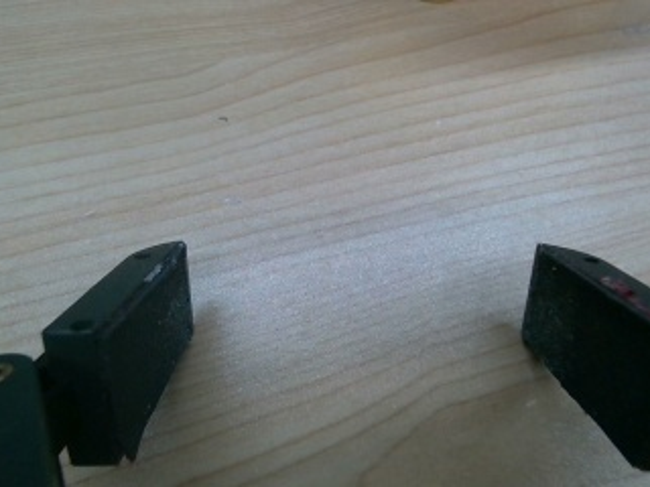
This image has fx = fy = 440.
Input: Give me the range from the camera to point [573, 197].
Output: Looks like 12.3 centimeters.
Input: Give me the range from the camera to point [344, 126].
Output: Looks like 13.3 centimeters.
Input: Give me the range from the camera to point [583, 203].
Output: Looks like 12.2 centimeters.
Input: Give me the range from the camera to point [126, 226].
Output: Looks like 11.5 centimeters.
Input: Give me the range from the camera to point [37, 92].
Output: Looks like 13.7 centimeters.
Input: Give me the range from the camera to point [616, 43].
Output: Looks like 15.4 centimeters.
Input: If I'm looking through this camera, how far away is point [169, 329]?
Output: I'd say 7.9 centimeters.
